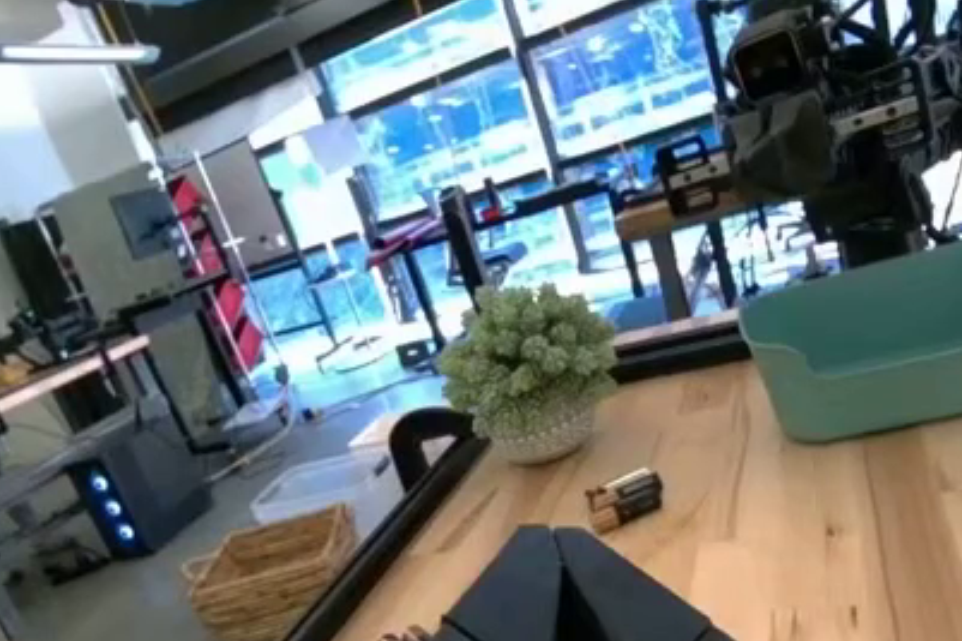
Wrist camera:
Q1. If the camera swivels sideways, in which direction, right or left, is the blue bin near (860, 373) lost before it is ever centred? Answer in JSON.
A1. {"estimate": "left"}

Q2. Which image half, left or right, should the arm drop a lid in so it is on the other side from the blue bin near (860, 373)? Answer in JSON.
A2. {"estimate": "left"}

